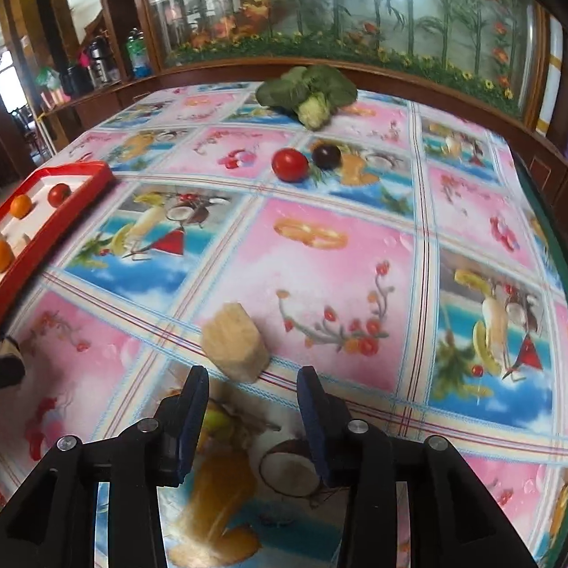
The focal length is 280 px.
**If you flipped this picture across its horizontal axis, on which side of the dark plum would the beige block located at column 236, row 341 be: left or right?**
left

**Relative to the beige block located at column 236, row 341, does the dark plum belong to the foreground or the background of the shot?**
the background

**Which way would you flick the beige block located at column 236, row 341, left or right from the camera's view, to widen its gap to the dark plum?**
left

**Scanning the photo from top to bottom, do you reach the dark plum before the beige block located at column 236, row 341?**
yes

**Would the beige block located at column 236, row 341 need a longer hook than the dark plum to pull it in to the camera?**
no

